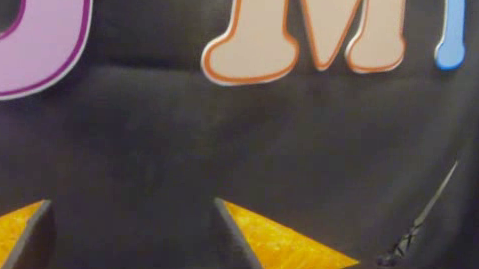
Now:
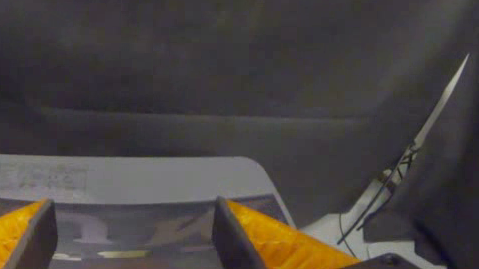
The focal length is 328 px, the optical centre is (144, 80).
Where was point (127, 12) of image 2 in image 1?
[116, 200]
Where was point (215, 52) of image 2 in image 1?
[210, 225]
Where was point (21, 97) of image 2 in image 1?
hidden
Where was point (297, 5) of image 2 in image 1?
[296, 171]
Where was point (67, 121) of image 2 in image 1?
out of view
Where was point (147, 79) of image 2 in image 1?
[140, 251]
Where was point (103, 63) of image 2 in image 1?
[94, 241]
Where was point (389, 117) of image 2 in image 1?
[387, 231]
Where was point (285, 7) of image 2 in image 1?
[284, 176]
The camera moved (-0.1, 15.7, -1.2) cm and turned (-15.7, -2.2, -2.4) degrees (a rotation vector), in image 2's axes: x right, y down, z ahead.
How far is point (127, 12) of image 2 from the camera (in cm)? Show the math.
Match in image 1: (116, 200)
Lens distortion: too large to triangulate
Depth ≈ 40.8 cm
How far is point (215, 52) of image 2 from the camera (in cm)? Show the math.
Match in image 1: (210, 225)
Lens distortion: too large to triangulate
Depth ≈ 44.5 cm
